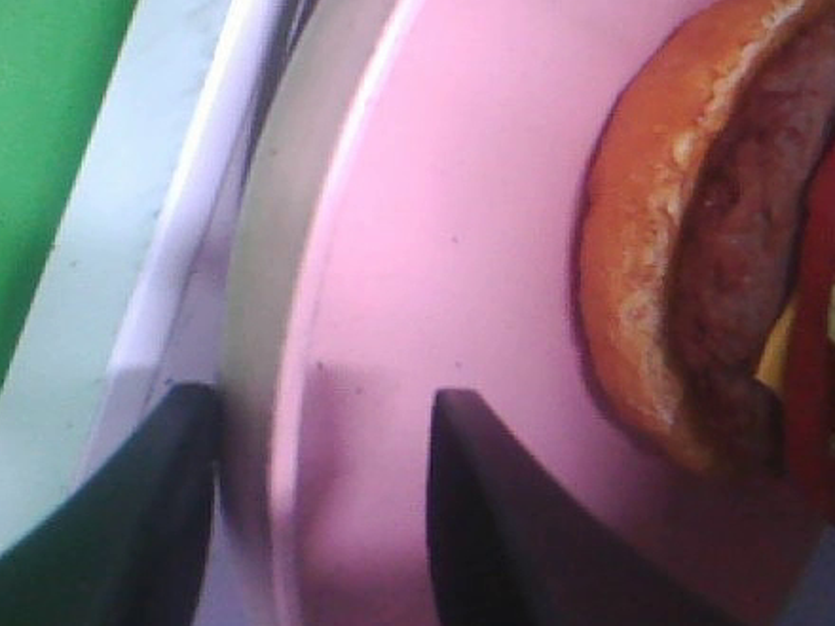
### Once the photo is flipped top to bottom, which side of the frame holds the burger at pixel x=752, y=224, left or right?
right

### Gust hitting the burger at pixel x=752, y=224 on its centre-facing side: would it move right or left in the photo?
right

